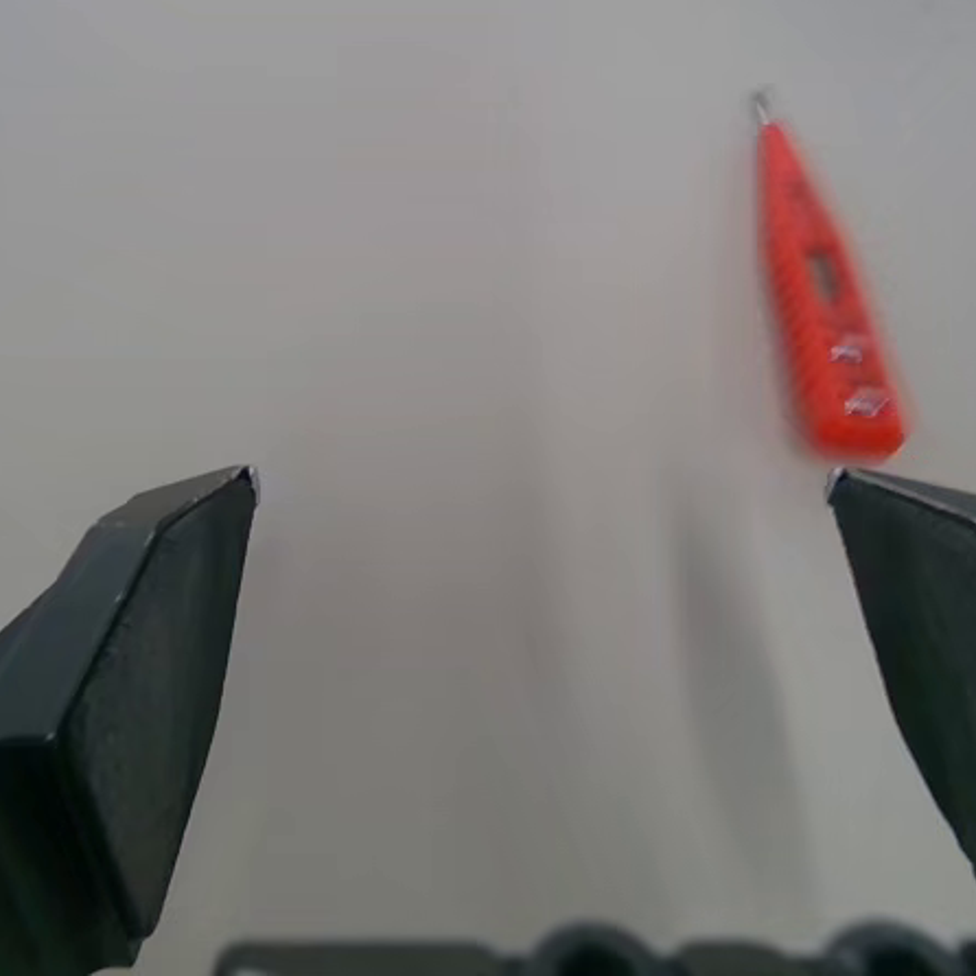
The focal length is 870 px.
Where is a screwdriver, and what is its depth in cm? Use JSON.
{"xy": [834, 353], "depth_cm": 16.3}
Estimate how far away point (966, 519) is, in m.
0.08
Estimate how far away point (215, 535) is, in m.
0.09
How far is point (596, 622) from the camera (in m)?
0.14
